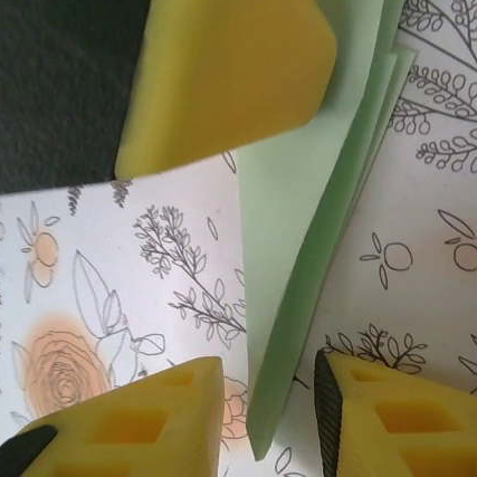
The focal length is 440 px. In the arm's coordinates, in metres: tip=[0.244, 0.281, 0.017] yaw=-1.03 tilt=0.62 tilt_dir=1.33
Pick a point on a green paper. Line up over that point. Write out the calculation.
Green paper: pixel (297, 304)
Going straight down, the gripper lands at: (280, 368)
Error right in the picture ≈ 0.004 m
Error up in the picture ≈ 0.015 m
Picture right, in the arm's axes = (cos(yaw), sin(yaw)) = (cos(-1.03), sin(-1.03)) = (0.515, -0.857)
Picture up, in the arm's axes = (-sin(yaw), cos(yaw)) = (0.857, 0.515)
Move = error right × picture right + error up × picture up = 0.004 × (0.515, -0.857) + 0.015 × (0.857, 0.515) = (0.015, 0.004) m
New position = tip + move = (0.244, 0.281) + (0.015, 0.004) = (0.259, 0.285) m
Distance to move = √(0.015² + 0.004²) = 0.016 m
Lined up before the move (within 0.02 m)? 0.016 < 0.02, so yes
